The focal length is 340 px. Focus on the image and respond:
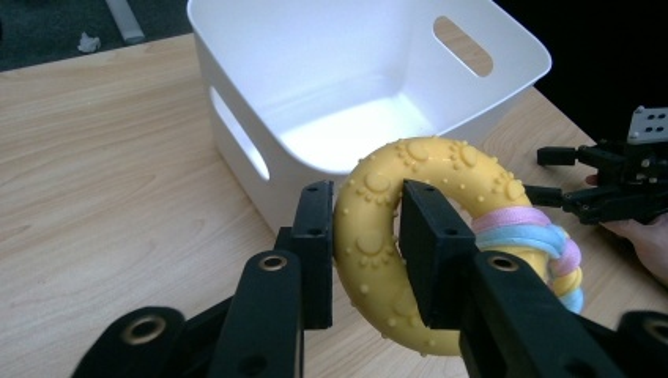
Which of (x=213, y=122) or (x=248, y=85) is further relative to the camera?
(x=248, y=85)

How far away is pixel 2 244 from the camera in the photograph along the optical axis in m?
0.26

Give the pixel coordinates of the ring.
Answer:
(383, 237)

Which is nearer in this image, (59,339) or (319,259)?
(319,259)

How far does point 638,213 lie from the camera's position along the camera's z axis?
12.94 inches

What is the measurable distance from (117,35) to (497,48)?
1.38 metres

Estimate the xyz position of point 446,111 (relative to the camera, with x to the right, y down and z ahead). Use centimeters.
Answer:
(13.2, -9.2, 40.1)

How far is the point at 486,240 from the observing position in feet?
0.31

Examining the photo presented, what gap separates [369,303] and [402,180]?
3.5cm

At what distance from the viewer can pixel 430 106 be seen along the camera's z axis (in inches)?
16.37

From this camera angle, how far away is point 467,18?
0.34 metres

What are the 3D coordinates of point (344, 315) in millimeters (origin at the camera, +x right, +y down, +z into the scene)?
(8, 108, 291)

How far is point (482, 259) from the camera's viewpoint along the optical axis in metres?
0.07

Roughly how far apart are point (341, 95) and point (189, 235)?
9.19 inches

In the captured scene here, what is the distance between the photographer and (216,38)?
26.9 cm

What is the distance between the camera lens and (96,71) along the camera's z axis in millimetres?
361

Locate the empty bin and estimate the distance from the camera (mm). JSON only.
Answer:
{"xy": [347, 87], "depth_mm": 418}

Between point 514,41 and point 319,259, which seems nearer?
point 319,259

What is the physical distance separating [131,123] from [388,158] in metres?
0.33
